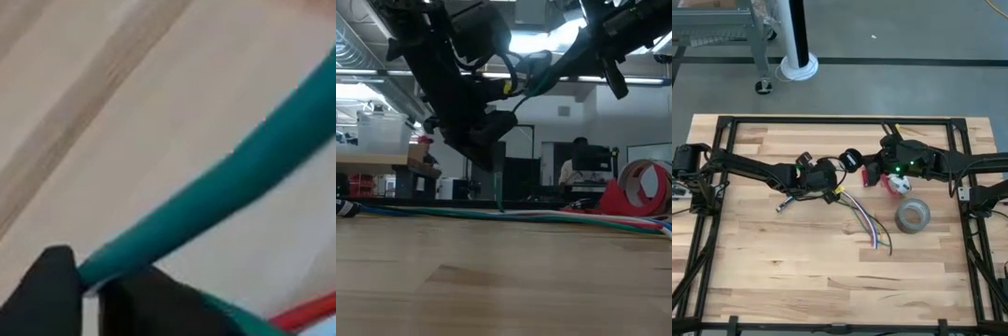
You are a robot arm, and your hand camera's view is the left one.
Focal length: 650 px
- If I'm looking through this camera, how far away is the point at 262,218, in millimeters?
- 186 mm.
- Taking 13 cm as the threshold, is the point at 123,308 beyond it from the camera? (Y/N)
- N.
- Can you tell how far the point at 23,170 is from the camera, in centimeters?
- 19.4 cm.
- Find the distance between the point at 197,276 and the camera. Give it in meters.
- 0.181 m.
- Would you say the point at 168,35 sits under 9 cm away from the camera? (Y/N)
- N.
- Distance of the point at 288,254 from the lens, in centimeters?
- 18.2 cm.
